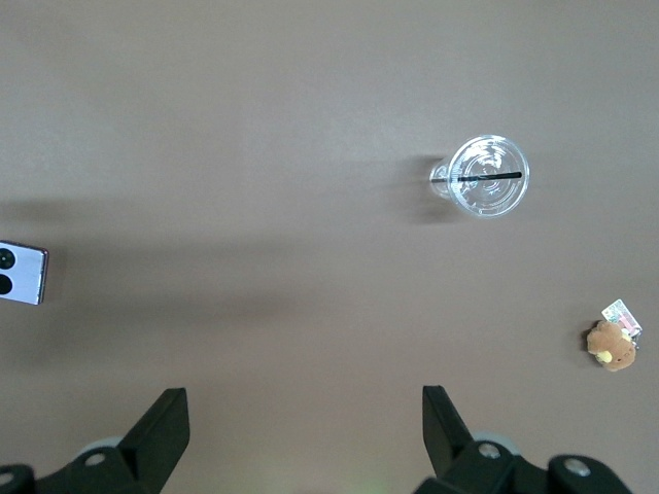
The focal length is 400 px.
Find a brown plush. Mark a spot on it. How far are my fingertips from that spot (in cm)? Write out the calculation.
Where the fingertips would meet: pixel (305, 393), depth ≈ 16.4 cm
Brown plush: pixel (612, 347), depth ≈ 61.8 cm
Ahead = object depth - fingertip depth = 61.8 - 16.4 = 45.4 cm
Right of the fingertips ≈ 45.0 cm
Down from the fingertips ≈ 9.5 cm
Total distance = √(ahead² + right² + down²) = √(45.4² + 45.0² + 9.5²) = 64.6 cm
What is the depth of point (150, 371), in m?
0.632
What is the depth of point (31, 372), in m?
0.627
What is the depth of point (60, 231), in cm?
59.3
